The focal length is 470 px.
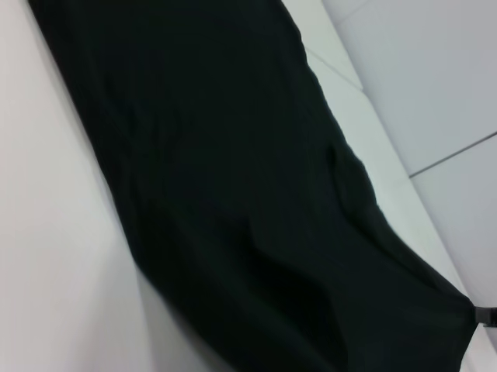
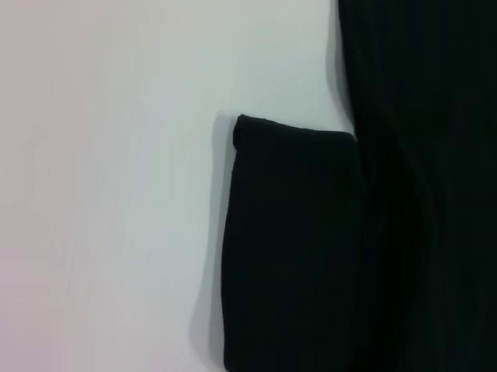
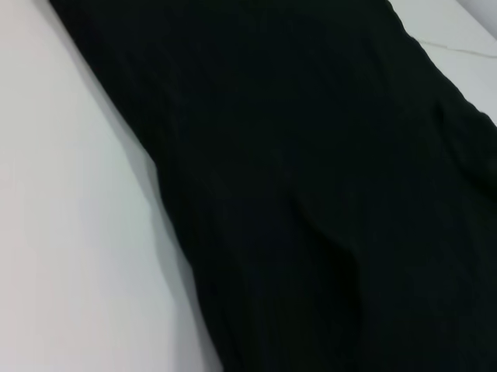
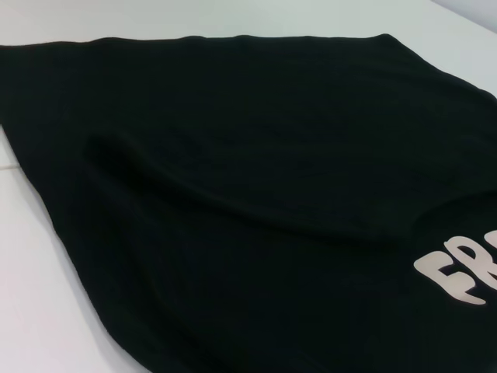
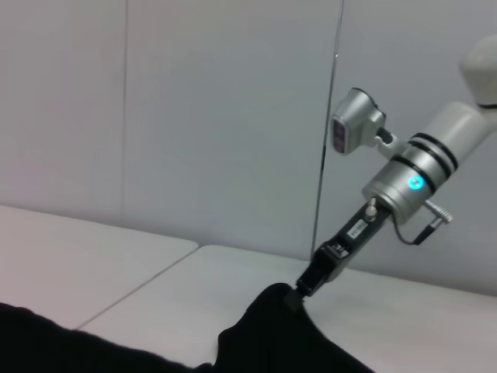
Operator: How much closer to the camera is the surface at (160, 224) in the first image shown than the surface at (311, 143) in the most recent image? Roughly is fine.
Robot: 50 centimetres
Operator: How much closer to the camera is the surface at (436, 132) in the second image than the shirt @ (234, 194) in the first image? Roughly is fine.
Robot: 6 centimetres
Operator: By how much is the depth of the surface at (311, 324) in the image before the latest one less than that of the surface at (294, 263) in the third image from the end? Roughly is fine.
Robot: 4 centimetres
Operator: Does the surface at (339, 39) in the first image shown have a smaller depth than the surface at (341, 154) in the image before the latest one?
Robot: Nope
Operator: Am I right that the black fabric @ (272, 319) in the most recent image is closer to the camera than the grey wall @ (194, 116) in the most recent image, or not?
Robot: Yep
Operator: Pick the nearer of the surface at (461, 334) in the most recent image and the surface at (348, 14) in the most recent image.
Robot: The surface at (461, 334) in the most recent image
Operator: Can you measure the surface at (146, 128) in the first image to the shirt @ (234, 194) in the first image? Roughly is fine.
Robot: About 8 centimetres
